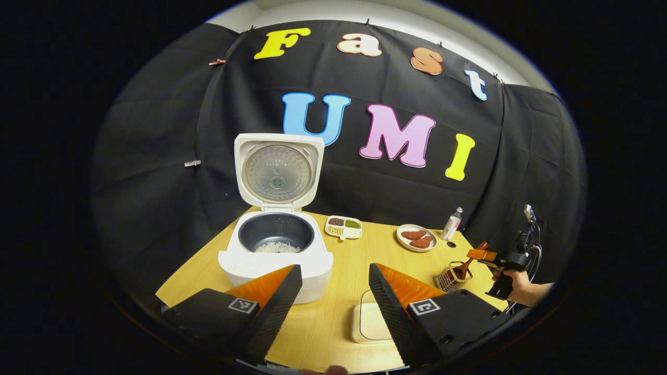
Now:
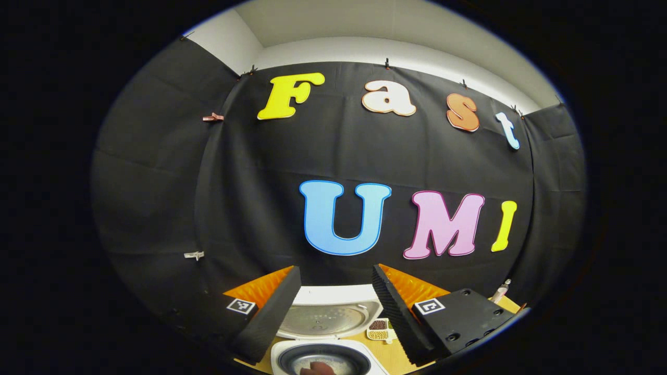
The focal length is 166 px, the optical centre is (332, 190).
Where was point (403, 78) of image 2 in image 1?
[377, 33]
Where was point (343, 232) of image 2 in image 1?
[312, 129]
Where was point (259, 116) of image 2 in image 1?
[255, 57]
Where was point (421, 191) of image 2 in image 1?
[376, 104]
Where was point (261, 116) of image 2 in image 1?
[257, 57]
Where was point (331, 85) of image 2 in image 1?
[314, 36]
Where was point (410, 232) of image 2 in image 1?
[365, 134]
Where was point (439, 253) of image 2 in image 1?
[390, 157]
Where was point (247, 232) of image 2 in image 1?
hidden
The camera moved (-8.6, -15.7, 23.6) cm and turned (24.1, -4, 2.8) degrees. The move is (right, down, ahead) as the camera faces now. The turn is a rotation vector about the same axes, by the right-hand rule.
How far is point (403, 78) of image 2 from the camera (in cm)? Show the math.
In image 1: (377, 33)
Lens distortion: too large to triangulate
Depth ≈ 59.5 cm
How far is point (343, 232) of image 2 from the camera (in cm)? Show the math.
In image 1: (312, 129)
Lens distortion: too large to triangulate
Depth ≈ 55.0 cm
